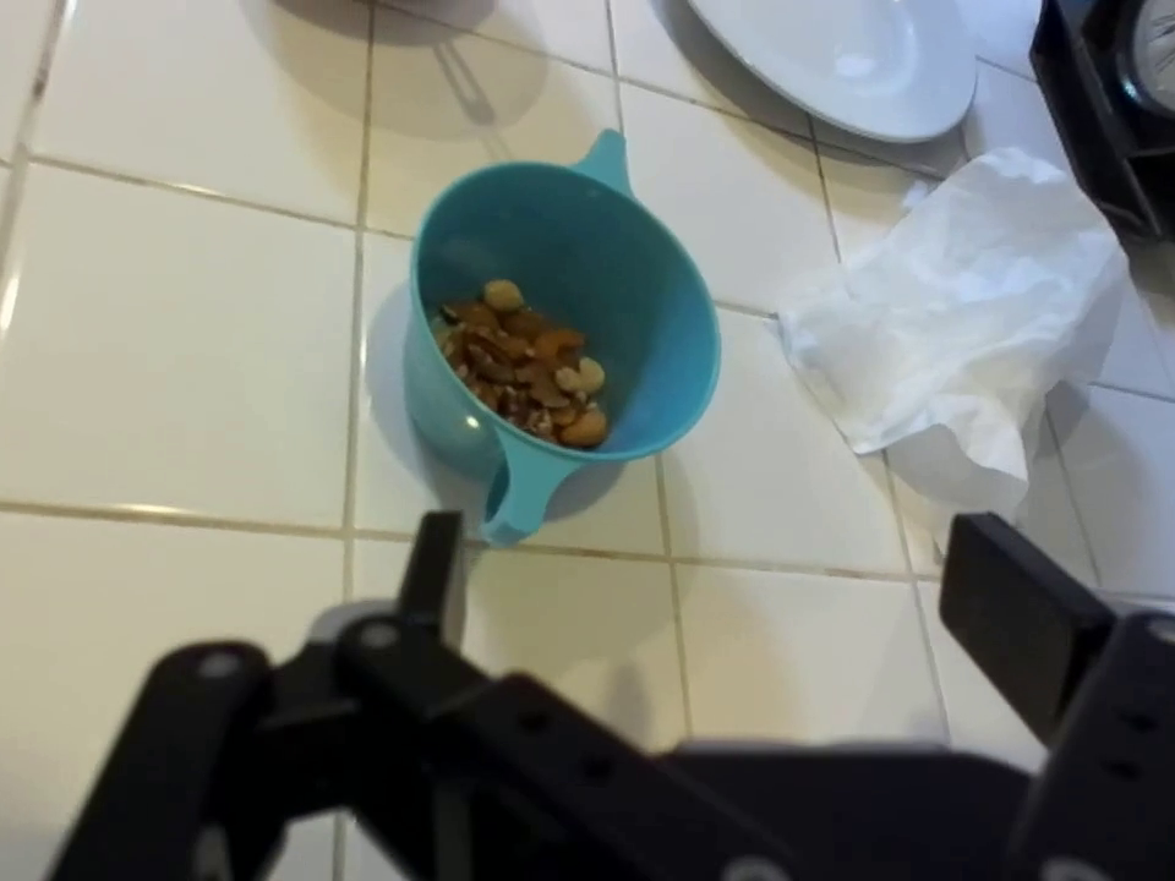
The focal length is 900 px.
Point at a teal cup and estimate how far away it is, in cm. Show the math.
Pixel: (643, 307)
Edge pixels: (404, 410), (683, 247)
Apparent size = sqrt((683 - 404)**2 + (410 - 247)**2) = 323 px
Real size ~ 10.1 cm
Depth = focal length * real size / apparent size = 900 * 10.1 / 323 = 28.1 cm
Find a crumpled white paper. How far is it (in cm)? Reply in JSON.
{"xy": [955, 319], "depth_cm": 38.0}
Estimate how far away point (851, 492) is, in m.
0.357
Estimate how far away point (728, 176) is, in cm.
40.7
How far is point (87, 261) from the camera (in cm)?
26.6
